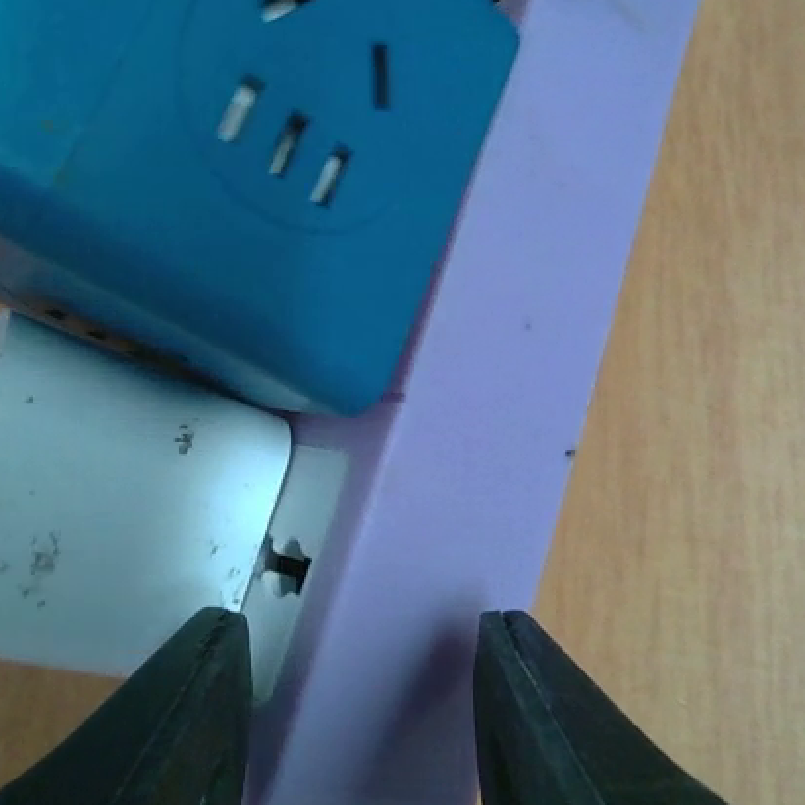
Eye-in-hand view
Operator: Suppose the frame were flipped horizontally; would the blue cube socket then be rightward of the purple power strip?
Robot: yes
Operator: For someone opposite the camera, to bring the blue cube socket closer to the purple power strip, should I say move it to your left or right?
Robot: left
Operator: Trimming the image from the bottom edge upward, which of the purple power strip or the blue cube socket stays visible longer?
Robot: the blue cube socket
